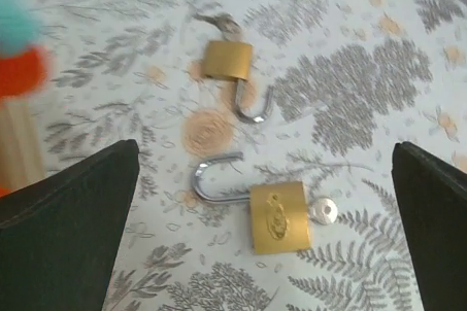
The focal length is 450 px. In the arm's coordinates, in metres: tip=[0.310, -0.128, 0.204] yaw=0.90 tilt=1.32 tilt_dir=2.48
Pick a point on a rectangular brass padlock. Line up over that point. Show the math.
Rectangular brass padlock: pixel (277, 201)
Where the gripper would land: (277, 227)
Error right in the picture ≈ 0.000 m
Error up in the picture ≈ 0.018 m
Picture right, in the arm's axes = (cos(yaw), sin(yaw)) = (cos(0.90), sin(0.90)) = (0.622, 0.783)
Picture up, in the arm's axes = (-sin(yaw), cos(yaw)) = (-0.783, 0.622)
Move = error right · picture right + error up · picture up = 0.000 · (0.622, 0.783) + 0.018 · (-0.783, 0.622) = (-0.014, 0.011) m
Goal = tip + move = (0.310, -0.128) + (-0.014, 0.011) = (0.296, -0.117) m
Length of the move = √((-0.014)² + 0.011²) = 0.018 m
Lined up before the move (within 0.02 m)? 0.018 < 0.02, so yes
